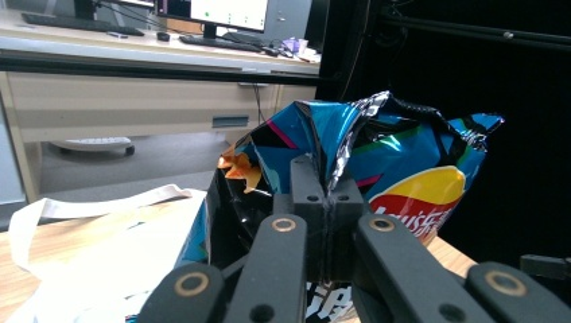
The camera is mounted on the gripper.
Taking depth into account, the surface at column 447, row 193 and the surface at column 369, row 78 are 4.7 ft apart.
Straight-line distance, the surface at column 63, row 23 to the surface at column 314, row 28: 5.2 ft.
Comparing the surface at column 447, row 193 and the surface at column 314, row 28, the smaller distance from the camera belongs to the surface at column 447, row 193.
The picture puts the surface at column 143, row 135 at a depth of 4.4 ft.
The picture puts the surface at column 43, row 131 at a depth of 3.7 ft.
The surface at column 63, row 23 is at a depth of 4.0 ft.
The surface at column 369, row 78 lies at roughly 4.8 ft from the camera.
